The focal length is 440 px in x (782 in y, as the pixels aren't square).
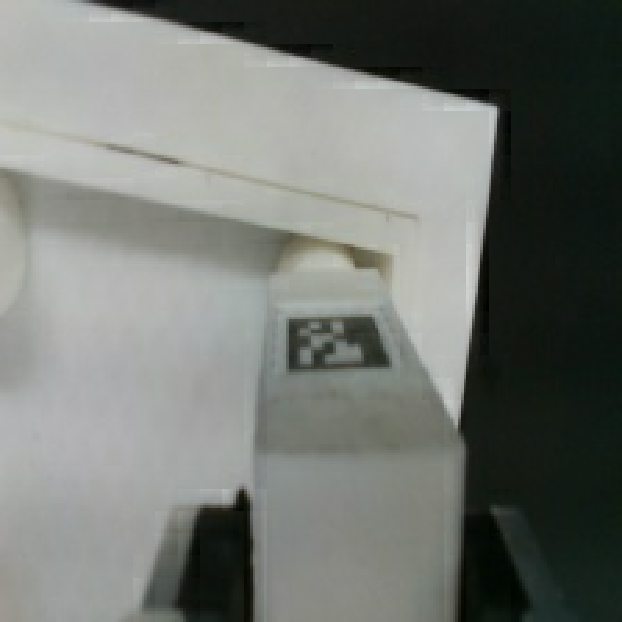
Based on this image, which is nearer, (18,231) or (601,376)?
(18,231)

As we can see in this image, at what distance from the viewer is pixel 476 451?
17.5 cm

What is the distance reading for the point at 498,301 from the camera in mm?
167

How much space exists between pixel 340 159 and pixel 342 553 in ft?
0.25

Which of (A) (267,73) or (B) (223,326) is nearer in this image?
(A) (267,73)

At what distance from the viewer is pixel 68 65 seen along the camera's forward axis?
0.12 m

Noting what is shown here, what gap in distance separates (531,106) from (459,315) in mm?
56

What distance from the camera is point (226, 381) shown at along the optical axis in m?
0.16

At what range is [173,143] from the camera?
12.4 centimetres

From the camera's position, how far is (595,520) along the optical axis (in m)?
0.18

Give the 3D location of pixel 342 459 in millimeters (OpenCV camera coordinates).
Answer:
(4, 13, 64)

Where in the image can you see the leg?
(340, 417)

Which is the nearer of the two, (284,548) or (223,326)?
(284,548)

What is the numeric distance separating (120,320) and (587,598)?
0.20 meters

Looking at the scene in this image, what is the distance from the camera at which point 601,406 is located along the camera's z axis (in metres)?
0.18

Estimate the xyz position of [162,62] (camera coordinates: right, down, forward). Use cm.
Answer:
(-4.2, -3.8, 12.0)

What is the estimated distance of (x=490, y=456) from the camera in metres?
0.18

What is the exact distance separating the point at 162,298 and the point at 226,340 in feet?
0.08
